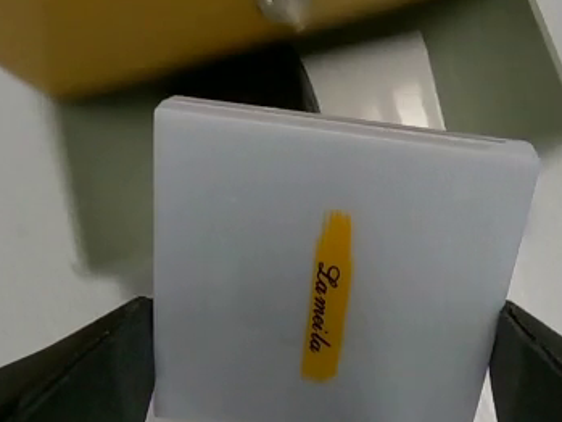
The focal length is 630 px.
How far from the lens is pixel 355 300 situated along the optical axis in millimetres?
131

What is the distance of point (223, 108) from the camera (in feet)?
0.413

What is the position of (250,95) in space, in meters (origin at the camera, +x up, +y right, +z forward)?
(0.060, -0.015, 0.339)

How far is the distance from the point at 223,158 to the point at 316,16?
0.596 ft

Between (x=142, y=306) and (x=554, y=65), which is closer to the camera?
(x=142, y=306)

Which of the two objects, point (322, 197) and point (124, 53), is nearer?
point (322, 197)

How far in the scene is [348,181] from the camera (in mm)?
124

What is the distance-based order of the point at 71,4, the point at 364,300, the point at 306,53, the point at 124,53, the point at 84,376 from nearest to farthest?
the point at 84,376, the point at 364,300, the point at 71,4, the point at 124,53, the point at 306,53

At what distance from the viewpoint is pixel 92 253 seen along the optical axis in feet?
1.178

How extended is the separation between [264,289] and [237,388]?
0.025m

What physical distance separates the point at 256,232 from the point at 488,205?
4.7 cm

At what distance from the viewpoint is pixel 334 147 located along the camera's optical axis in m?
0.122

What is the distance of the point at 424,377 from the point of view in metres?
0.135

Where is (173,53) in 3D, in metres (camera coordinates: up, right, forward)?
(0.070, -0.047, 0.292)

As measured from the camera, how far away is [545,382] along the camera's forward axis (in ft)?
0.336

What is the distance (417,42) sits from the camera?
13.90 inches

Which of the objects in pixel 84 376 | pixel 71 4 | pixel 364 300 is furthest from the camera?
pixel 71 4

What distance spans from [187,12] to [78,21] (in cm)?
4.1

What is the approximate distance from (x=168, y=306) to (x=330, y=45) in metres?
0.251

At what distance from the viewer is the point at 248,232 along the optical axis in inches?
5.15

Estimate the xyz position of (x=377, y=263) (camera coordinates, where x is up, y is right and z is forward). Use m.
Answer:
(-0.011, 0.020, 0.128)

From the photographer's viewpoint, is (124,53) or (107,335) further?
(124,53)
